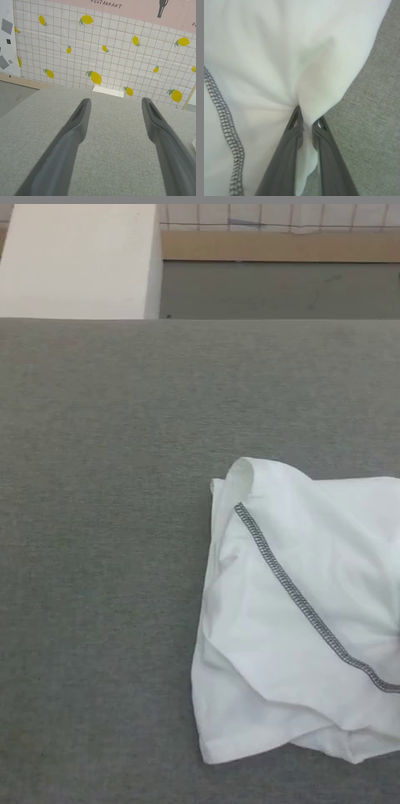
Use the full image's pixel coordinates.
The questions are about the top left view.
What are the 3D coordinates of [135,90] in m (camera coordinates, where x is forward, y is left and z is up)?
(0.947, -0.275, 0.058)

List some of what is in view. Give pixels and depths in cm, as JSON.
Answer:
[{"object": "lemon-patterned wall", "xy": [113, 49], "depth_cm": 84.3}]

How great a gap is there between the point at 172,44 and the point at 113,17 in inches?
15.34

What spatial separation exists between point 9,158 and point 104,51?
30.47 inches

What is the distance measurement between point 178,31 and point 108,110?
2.311ft

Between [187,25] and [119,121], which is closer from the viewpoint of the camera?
[119,121]

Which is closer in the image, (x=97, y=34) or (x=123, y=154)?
(x=123, y=154)

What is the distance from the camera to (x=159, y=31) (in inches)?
29.24

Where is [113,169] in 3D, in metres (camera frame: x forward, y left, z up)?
(0.222, -0.026, -0.118)

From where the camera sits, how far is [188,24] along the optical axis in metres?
0.692

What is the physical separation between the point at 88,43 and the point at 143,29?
349 mm

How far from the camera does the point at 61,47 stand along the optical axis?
2.962 feet

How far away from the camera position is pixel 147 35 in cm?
76.8

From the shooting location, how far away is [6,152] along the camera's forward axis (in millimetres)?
238

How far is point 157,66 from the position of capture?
2.747ft

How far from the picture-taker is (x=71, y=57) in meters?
0.927

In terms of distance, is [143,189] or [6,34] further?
[6,34]

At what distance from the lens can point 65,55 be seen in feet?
3.039
